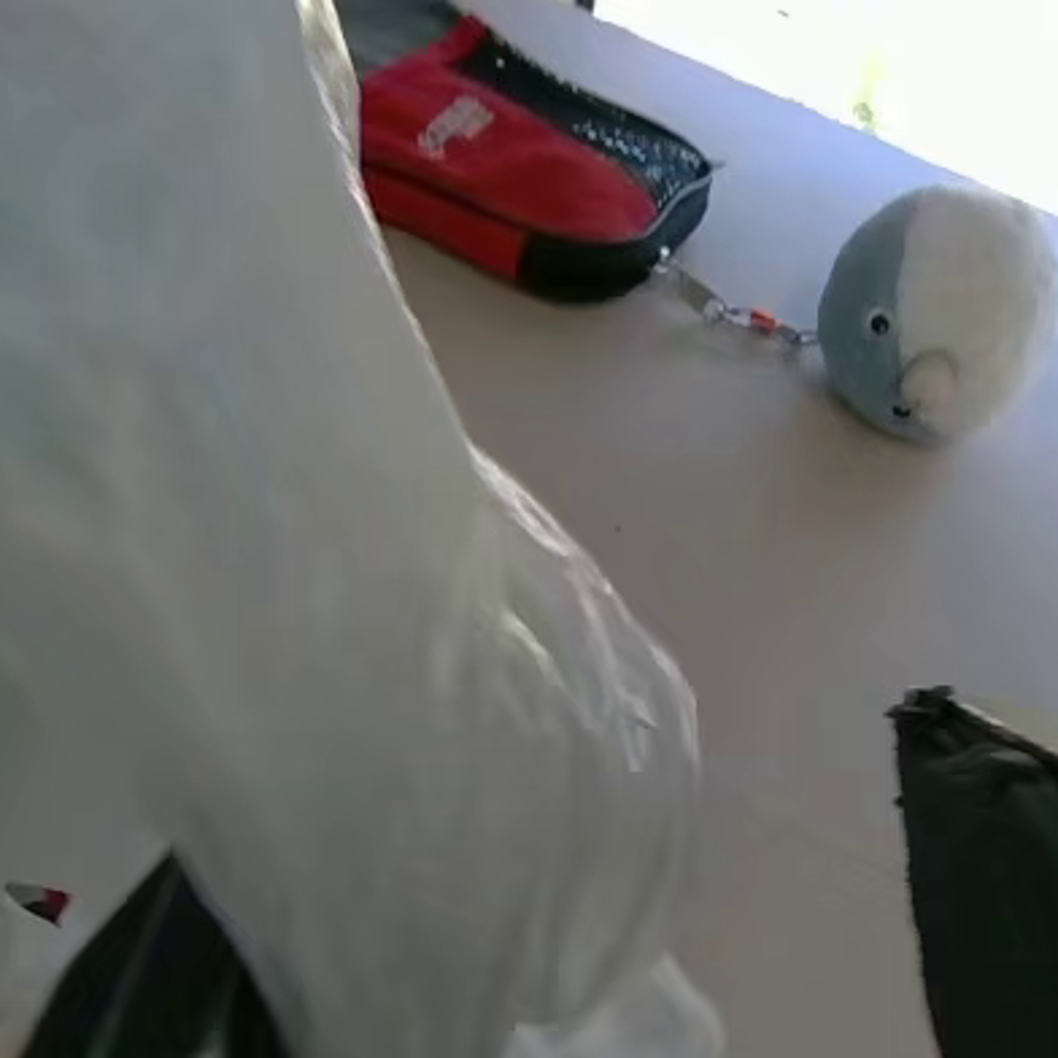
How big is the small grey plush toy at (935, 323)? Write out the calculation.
Real size: about 7.7 cm
Edge pixels: (899, 432), (980, 189)
Size in pixels = sqrt((980 - 899)^2 + (432 - 189)^2) = 256 px
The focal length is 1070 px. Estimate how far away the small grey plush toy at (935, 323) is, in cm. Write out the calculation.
Distance = focal length * real size / size in pixels = 1070 * 7.7 / 256 = 32.2 cm
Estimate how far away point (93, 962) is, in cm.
6.4
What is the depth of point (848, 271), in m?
0.338
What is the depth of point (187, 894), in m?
0.067
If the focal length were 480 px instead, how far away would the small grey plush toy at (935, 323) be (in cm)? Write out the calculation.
Distance = focal length * real size / size in pixels = 480 * 7.7 / 256 = 14.4 cm
